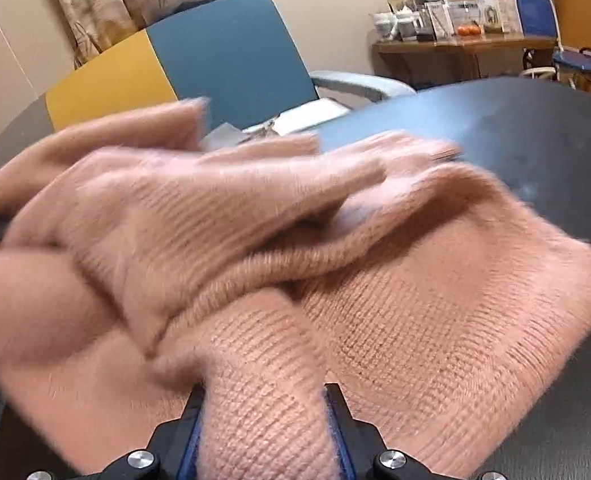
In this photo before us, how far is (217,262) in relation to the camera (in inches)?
4.72

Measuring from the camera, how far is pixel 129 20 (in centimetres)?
88.7

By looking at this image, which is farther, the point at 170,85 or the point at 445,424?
the point at 170,85

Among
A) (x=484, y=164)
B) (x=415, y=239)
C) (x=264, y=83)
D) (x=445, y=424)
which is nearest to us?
(x=445, y=424)

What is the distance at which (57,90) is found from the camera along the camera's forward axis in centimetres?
85.2

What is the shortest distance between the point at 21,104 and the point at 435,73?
1590 mm

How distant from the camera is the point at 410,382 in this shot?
0.110 metres

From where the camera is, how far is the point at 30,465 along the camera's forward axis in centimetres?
15.5

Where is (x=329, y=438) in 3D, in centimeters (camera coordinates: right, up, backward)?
(0.9, -4.9, -7.6)

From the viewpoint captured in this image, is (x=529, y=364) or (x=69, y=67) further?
(x=69, y=67)

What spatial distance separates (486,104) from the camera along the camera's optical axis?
41.4 centimetres

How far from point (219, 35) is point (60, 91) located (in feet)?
1.713

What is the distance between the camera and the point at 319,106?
0.864 m

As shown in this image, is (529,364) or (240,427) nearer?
(240,427)

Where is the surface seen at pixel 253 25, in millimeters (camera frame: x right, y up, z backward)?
(-109, 661, -911)

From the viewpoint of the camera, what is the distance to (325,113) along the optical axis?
0.810 meters

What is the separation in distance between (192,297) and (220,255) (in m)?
0.018

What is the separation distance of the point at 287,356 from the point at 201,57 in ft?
3.373

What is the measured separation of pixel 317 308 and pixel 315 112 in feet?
2.576

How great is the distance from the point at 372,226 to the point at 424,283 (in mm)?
31

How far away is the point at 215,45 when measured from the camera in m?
0.904

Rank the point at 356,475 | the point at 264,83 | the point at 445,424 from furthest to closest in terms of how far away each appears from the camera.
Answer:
the point at 264,83 → the point at 445,424 → the point at 356,475

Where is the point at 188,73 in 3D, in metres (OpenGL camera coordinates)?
(-0.295, 0.499, -0.908)
